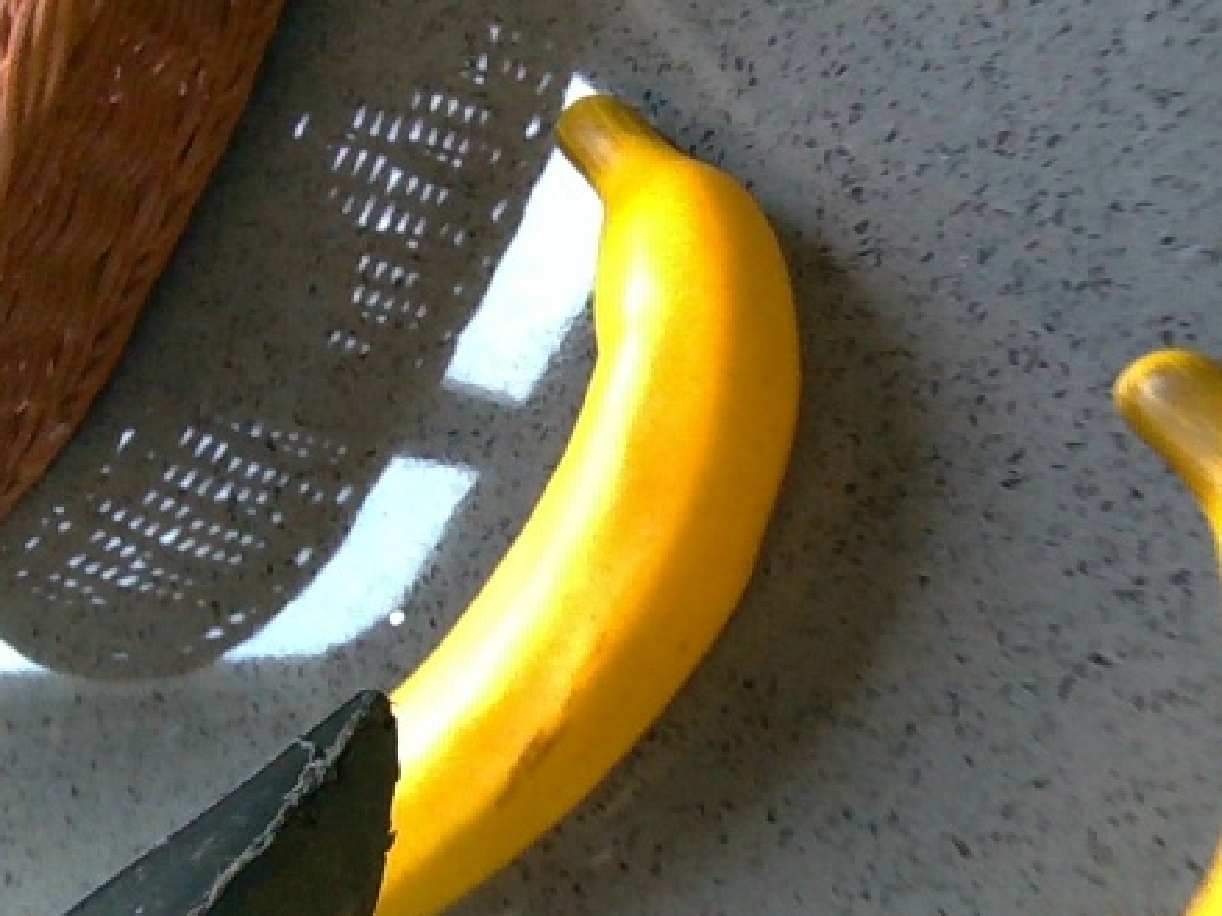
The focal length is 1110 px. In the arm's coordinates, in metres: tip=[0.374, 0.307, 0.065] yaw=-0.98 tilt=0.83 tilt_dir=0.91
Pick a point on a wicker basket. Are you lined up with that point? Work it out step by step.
Wicker basket: pixel (37, 229)
Where the gripper would land if lowered vertically: (995, 751)
Error right in the picture: about -0.188 m
Error up in the picture: about 0.102 m
Picture right, in the arm's axes = (cos(yaw), sin(yaw)) = (cos(-0.98), sin(-0.98)) = (0.557, -0.830)
Picture up, in the arm's axes = (-sin(yaw), cos(yaw)) = (0.830, 0.557)
Move = error right * picture right + error up * picture up = -0.188 * (0.557, -0.830) + 0.102 * (0.830, 0.557) = (-0.020, 0.213) m
Target = tip + move = (0.374, 0.307) + (-0.020, 0.213) = (0.354, 0.520) m
Distance to move = sqrt((-0.020)^2 + 0.213^2) = 0.214 m
Lined up (within 0.02 m)? 0.214 >= 0.02, so no
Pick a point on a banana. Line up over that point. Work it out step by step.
Banana: pixel (613, 591)
Where the gripper would land if lowered vertically: (995, 751)
Error right in the picture: about -0.058 m
Error up in the picture: about 0.025 m
Picture right, in the arm's axes = (cos(yaw), sin(yaw)) = (cos(-0.98), sin(-0.98)) = (0.557, -0.830)
Picture up, in the arm's axes = (-sin(yaw), cos(yaw)) = (0.830, 0.557)
Move = error right * picture right + error up * picture up = -0.058 * (0.557, -0.830) + 0.025 * (0.830, 0.557) = (-0.012, 0.062) m
Target = tip + move = (0.374, 0.307) + (-0.012, 0.062) = (0.362, 0.369) m
Distance to move = sqrt((-0.012)^2 + 0.062^2) = 0.063 m
Lined up before moving (within 0.02 m)? 0.063 >= 0.02, so no
